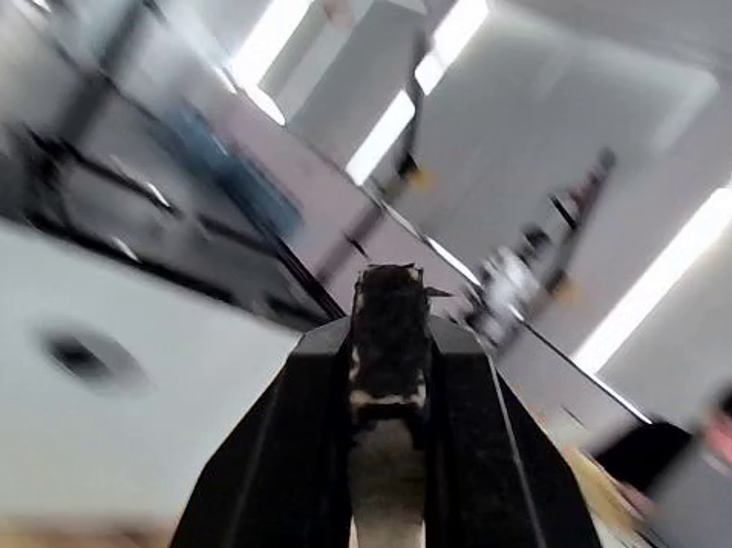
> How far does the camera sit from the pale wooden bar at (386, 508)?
3.0 inches
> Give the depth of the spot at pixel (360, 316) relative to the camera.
3.0 inches
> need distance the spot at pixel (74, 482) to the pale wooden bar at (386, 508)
8.3 inches
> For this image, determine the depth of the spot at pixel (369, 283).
3.1 inches
